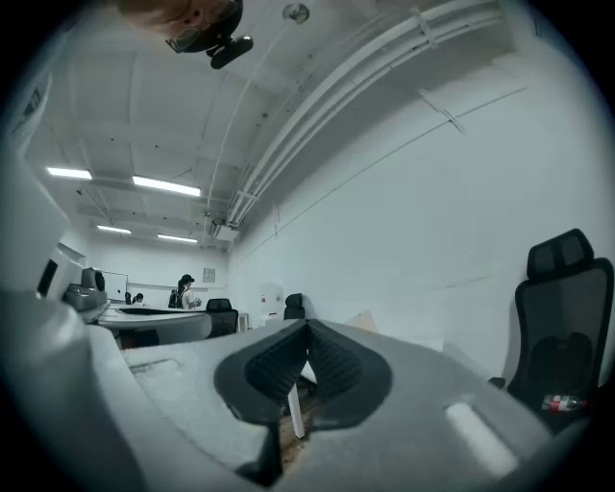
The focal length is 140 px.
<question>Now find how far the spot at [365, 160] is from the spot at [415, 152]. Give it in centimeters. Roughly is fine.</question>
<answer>48 centimeters</answer>
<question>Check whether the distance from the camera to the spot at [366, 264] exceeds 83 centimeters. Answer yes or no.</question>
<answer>yes</answer>
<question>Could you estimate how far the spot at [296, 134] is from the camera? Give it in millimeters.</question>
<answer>1366 millimeters</answer>
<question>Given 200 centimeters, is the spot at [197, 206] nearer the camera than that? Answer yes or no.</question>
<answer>no</answer>
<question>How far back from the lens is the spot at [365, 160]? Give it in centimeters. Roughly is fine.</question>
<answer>124 centimeters</answer>
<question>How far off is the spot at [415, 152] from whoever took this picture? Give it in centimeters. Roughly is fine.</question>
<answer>87 centimeters</answer>
